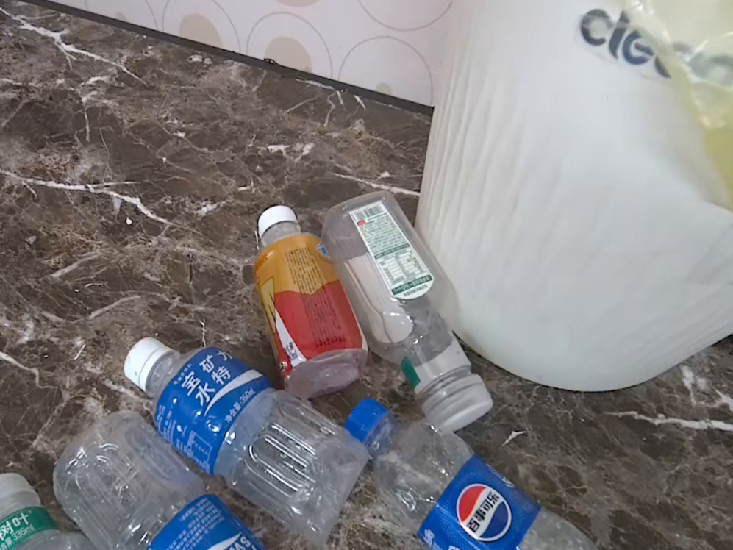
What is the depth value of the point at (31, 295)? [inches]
The depth is 14.1 in.
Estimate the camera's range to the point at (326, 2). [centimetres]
Its depth is about 50.6 cm.
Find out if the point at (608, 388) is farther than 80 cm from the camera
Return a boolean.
false
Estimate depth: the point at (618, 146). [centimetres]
Around 20.6 cm.
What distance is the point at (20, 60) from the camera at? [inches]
I'd say 20.0 in.
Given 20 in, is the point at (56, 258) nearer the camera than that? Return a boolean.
true
